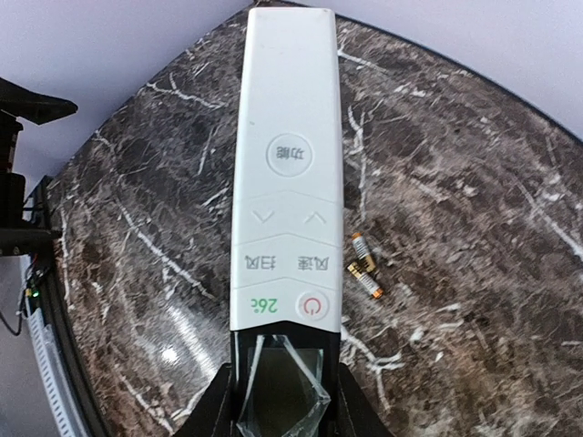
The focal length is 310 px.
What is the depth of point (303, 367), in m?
0.07
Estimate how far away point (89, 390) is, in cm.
34.5
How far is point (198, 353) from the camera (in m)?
0.32
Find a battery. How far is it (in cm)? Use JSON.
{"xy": [363, 277], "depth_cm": 29.6}
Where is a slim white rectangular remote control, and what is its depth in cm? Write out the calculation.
Position in the image: (288, 202)
Edges: (235, 168), (342, 170)
Span in the image = √((342 - 235)² + (170 - 168)²) = 107 px
Real span ≈ 2.8 cm
Depth = focal length × real span / span in the image = 310 × 2.8 / 107 = 8.1 cm
